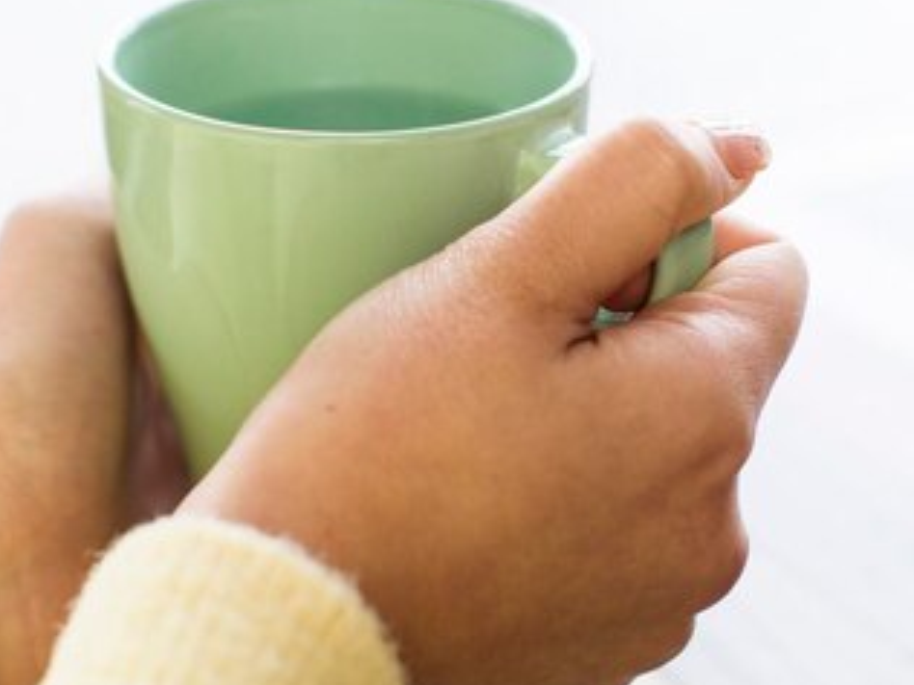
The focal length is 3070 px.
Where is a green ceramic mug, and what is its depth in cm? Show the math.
Position in the image: (319, 166)
Edges: (128, 270), (574, 33)
Apparent size = √((574 - 128)² + (270 - 33)²) = 505 px
Actual size ≈ 8.7 cm
Distance = focal length × actual size / apparent size = 3070 × 8.7 / 505 = 52.9 cm
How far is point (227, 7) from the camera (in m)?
0.564
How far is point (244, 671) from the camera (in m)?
0.465
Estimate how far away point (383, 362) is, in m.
0.497
